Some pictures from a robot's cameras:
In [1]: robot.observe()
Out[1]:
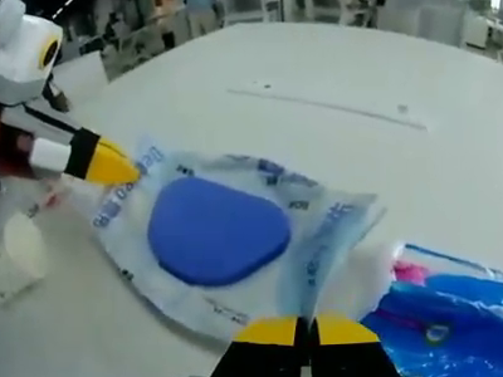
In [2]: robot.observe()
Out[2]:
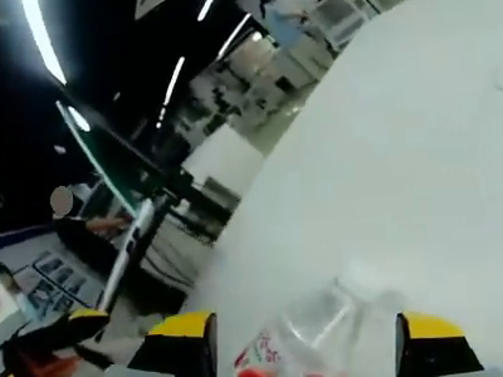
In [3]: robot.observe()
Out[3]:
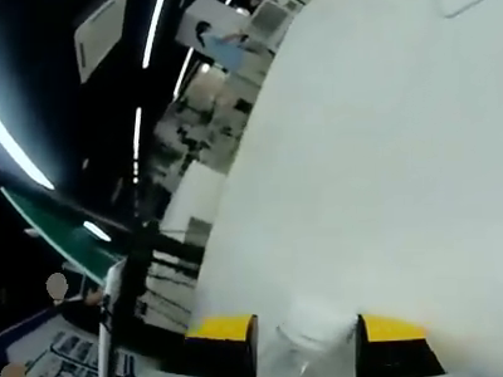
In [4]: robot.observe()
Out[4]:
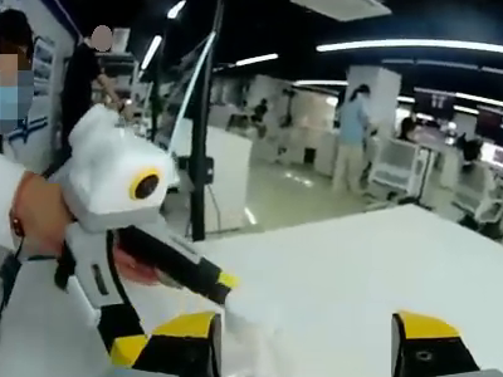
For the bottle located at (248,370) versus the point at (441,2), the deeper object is the point at (441,2).
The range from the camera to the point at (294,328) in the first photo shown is 9.1 centimeters.
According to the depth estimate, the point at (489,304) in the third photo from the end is 8.9 centimeters from the camera.
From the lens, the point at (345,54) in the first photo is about 47.7 centimeters away.
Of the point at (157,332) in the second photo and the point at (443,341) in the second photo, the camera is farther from the point at (157,332) in the second photo.
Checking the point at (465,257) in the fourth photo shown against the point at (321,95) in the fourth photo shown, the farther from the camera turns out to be the point at (321,95) in the fourth photo shown.
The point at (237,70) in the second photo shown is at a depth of 472.3 centimeters.
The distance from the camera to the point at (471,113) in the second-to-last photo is 9.4 centimeters.
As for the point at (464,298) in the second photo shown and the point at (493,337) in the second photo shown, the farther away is the point at (464,298) in the second photo shown.
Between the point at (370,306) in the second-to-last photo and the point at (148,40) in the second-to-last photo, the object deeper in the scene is the point at (148,40) in the second-to-last photo.
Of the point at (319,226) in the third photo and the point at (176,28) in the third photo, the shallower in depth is the point at (319,226) in the third photo.
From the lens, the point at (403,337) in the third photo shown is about 7.2 centimeters away.
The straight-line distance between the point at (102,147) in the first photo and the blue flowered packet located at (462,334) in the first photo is 28.0 centimeters.
